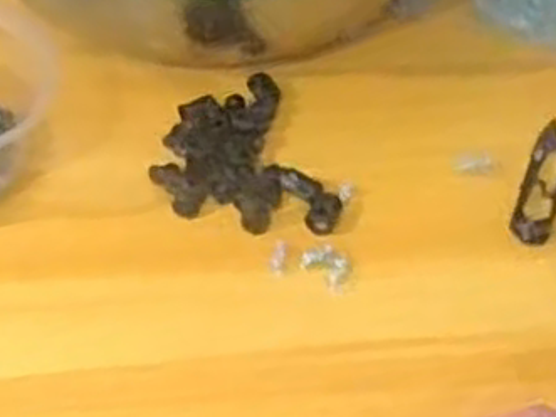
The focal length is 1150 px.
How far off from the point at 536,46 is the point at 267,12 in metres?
0.16

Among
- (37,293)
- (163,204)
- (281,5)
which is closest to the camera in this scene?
(37,293)

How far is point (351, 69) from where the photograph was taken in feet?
2.07

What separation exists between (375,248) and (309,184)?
4.7 centimetres

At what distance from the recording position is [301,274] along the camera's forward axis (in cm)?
51.8

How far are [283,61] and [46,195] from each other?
16.2 centimetres

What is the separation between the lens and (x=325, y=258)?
52.5cm

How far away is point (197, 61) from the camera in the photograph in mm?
610

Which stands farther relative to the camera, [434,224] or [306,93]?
[306,93]

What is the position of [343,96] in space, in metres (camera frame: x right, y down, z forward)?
(0.035, -0.059, 0.614)

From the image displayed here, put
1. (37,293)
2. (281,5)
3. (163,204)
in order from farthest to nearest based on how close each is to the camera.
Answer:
(281,5)
(163,204)
(37,293)

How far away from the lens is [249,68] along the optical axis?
61.8cm

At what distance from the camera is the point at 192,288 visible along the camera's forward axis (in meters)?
0.51

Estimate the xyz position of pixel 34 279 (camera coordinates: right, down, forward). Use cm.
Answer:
(-10.7, 3.1, 49.8)

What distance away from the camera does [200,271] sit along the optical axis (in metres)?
0.51

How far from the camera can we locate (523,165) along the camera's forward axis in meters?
0.59

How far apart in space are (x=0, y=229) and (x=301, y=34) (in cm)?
20.6

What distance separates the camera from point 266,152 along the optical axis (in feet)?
1.89

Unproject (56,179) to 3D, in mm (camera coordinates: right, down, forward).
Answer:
(-106, -14, 544)

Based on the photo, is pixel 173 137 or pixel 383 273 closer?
pixel 383 273

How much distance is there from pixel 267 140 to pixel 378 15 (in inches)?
4.65

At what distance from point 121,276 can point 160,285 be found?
1.8cm

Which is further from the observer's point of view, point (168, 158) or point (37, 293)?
point (168, 158)
